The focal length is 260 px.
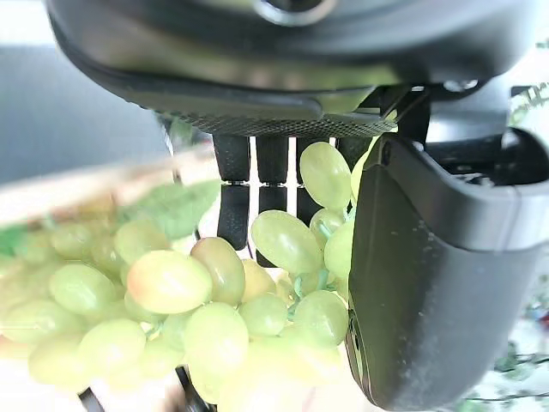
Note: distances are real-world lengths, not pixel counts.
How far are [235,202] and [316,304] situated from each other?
0.209ft

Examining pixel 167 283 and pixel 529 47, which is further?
pixel 167 283

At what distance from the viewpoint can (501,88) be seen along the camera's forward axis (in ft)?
0.156

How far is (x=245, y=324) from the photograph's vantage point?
9.0 centimetres

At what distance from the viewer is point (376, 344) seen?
0.223 feet

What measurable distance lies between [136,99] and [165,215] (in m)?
0.102

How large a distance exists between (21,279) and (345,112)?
140 millimetres

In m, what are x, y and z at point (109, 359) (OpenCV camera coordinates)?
(-0.061, 0.048, 0.087)

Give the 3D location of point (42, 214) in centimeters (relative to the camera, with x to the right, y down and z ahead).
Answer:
(-11.3, -0.1, 11.7)

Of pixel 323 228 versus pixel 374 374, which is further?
pixel 323 228

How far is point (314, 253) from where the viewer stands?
0.321 ft

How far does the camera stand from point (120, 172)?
0.151 meters

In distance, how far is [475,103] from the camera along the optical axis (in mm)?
49

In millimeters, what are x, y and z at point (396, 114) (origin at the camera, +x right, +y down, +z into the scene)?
(25, -23, 60)

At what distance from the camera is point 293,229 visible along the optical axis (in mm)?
100

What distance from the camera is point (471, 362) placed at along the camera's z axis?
2.17 inches

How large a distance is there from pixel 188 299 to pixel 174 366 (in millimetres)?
42

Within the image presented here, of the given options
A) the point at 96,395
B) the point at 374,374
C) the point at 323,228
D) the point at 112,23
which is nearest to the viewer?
the point at 112,23

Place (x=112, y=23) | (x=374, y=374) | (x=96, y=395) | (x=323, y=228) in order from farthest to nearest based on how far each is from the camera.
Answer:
(x=96, y=395)
(x=323, y=228)
(x=374, y=374)
(x=112, y=23)

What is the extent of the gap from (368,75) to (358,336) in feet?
0.225

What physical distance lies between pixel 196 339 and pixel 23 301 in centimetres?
7.6

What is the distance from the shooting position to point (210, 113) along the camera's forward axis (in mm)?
62

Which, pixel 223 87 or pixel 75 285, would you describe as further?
pixel 75 285
